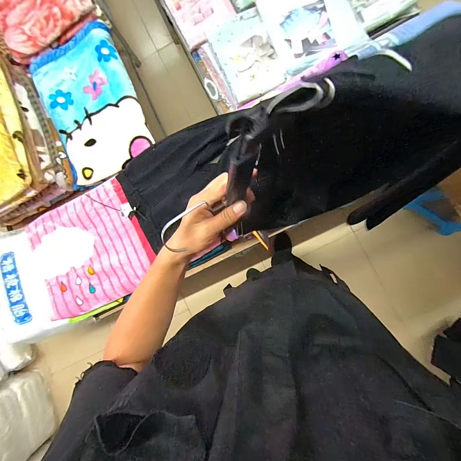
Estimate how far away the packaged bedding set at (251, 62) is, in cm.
97.4
